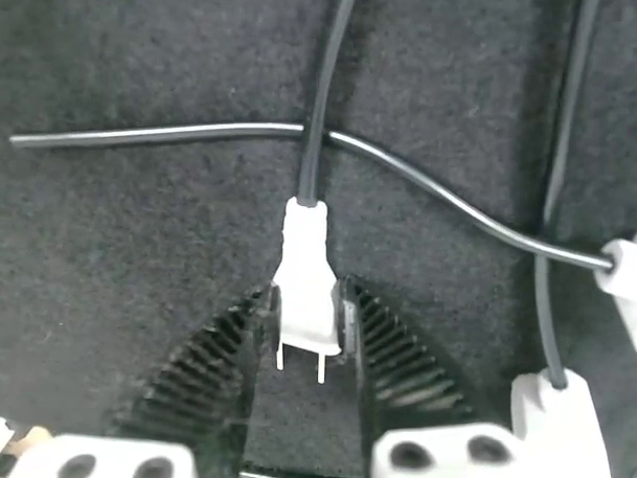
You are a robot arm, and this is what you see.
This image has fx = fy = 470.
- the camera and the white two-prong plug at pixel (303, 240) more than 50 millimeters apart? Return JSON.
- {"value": true}
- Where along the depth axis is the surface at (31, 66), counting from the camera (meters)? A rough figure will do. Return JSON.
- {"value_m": 0.11}
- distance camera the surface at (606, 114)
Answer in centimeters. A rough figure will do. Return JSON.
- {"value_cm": 9}
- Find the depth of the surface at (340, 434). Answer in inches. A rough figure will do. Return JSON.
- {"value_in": 6}
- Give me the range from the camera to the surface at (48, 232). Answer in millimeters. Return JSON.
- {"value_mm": 131}
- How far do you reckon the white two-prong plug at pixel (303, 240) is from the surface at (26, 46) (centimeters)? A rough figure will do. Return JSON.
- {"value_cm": 8}
